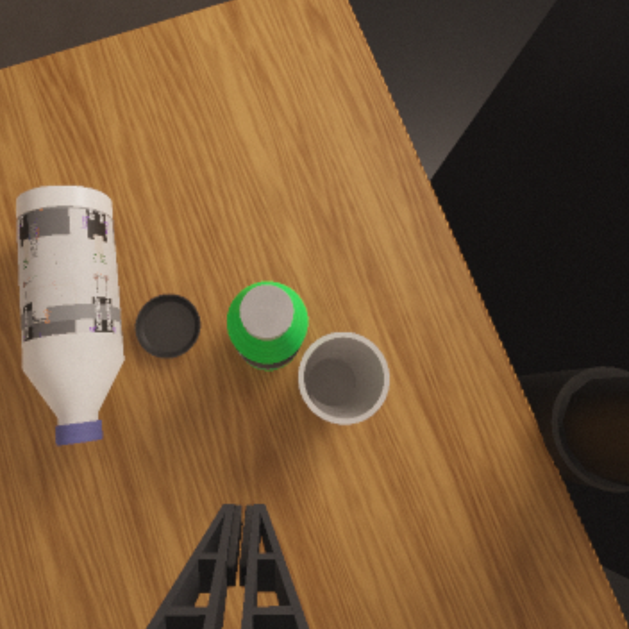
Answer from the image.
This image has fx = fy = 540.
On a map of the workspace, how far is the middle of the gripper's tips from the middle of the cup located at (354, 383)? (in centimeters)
About 6.7 centimeters
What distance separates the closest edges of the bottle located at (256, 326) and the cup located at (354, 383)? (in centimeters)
About 0.5 centimeters
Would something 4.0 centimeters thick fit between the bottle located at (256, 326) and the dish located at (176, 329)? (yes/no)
No
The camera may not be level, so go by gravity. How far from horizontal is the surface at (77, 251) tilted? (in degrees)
About 30 deg
